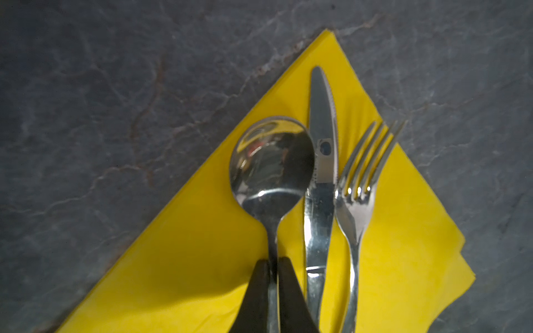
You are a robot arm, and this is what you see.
Input: Can you tell me which way the gripper should slide sideways to line up with the knife at [319, 211]?
Output: right
Input: left or right: which way does the yellow paper napkin at [175, 285] go to reach the fork at [354, 205]?
Output: right
Input: What horizontal direction, left or right, takes the spoon at [273, 156] to the fork at [354, 205] in this picture?
Output: right
Input: To drag the fork at [354, 205] across to the yellow paper napkin at [175, 285], does it go up or down in the image?
Output: down
Input: In the image, going from the yellow paper napkin at [175, 285] to the spoon at [273, 156], is the direction up or down?
Output: up
Input: To get the knife at [319, 211] onto the yellow paper napkin at [175, 285], is the required image direction down or up?
Output: down
